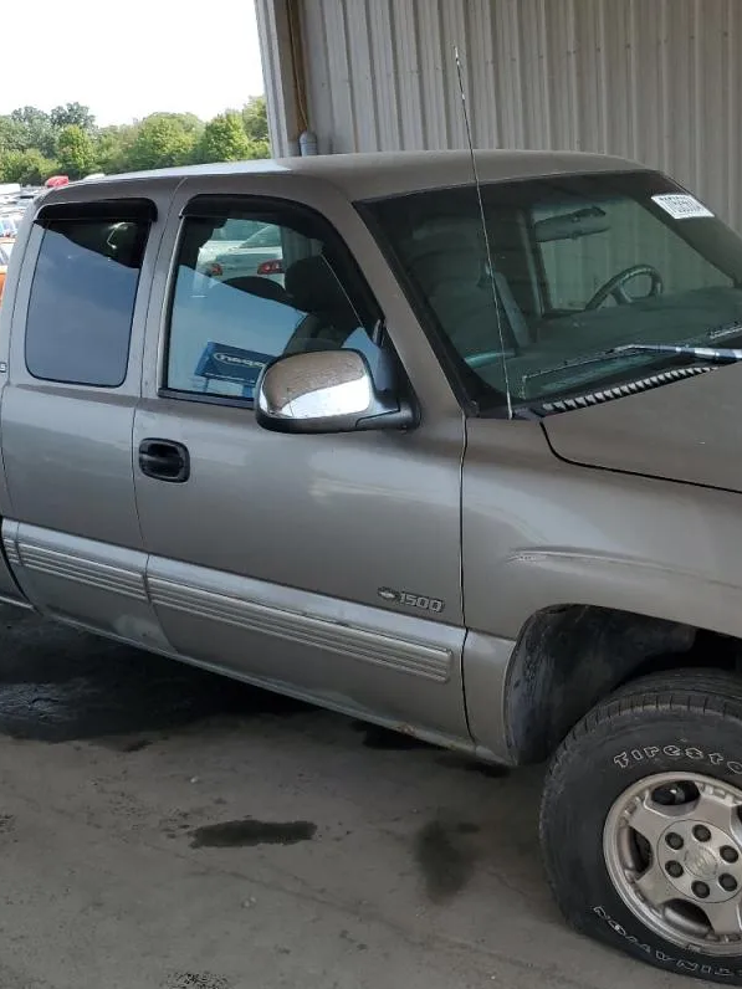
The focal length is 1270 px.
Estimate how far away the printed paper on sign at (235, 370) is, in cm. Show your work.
Opposite edges: (193, 375), (277, 356)
True span ≈ 24.7 cm
Apparent span = √((277 − 193)² + (375 − 356)²) = 86 px
Distance = focal length × true span ÷ apparent span = 1270 × 24.7 ÷ 86 = 364.8 cm
